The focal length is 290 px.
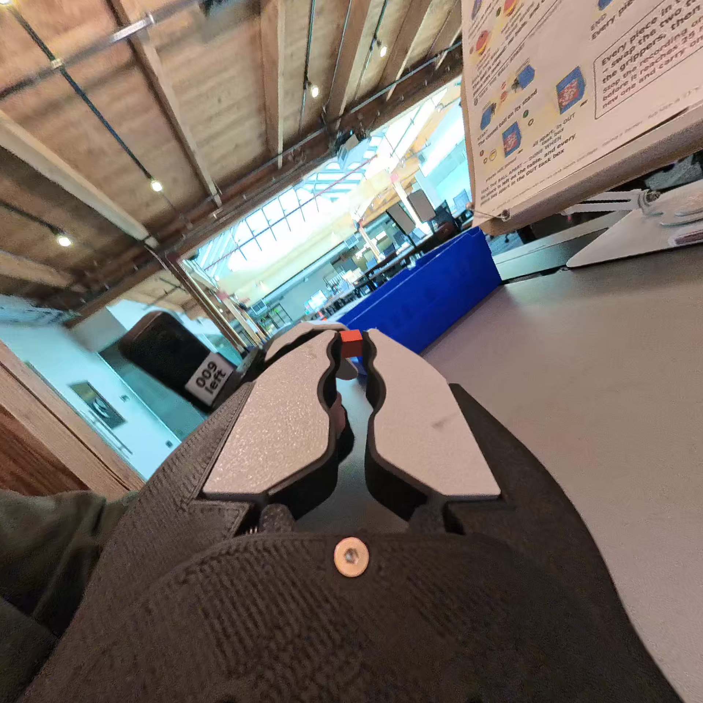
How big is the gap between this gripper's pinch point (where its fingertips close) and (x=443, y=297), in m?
0.35

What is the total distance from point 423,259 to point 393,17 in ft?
18.73

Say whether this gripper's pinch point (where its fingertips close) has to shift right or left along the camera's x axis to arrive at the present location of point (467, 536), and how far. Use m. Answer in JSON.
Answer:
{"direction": "right", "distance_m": 0.022}

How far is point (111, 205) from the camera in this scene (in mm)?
3412

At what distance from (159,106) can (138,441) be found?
416.0cm

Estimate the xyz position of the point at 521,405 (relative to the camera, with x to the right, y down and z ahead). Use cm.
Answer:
(12.5, 4.0, 21.8)

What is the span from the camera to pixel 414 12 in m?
4.17

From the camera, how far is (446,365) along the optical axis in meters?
0.36

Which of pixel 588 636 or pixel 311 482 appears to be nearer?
pixel 588 636

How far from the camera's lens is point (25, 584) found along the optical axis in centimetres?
27.9

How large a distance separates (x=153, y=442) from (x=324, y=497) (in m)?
5.54

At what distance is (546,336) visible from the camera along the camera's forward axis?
0.28 meters

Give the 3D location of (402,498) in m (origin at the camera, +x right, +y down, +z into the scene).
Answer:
(0.012, 0.035, 0.070)

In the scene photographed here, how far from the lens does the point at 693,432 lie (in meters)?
0.14

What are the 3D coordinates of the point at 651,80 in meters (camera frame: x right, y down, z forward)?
(0.208, -0.188, 0.204)

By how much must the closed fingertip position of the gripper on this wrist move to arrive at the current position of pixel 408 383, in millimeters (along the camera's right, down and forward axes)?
(18, 18, -50)

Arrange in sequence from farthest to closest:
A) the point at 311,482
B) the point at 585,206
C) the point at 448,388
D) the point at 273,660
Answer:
the point at 585,206 → the point at 448,388 → the point at 311,482 → the point at 273,660

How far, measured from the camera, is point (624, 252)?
309 mm

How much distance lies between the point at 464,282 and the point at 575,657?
47.0 cm

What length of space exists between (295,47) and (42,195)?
325.7cm

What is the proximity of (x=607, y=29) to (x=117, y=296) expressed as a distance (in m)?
5.99

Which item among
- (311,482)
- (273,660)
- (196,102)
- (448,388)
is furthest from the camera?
(196,102)

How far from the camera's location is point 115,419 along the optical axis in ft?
13.74

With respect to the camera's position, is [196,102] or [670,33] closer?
[670,33]

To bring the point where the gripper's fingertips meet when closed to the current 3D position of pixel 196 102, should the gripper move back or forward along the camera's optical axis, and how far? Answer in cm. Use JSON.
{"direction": "forward", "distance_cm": 313.6}

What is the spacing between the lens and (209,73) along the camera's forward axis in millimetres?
3080
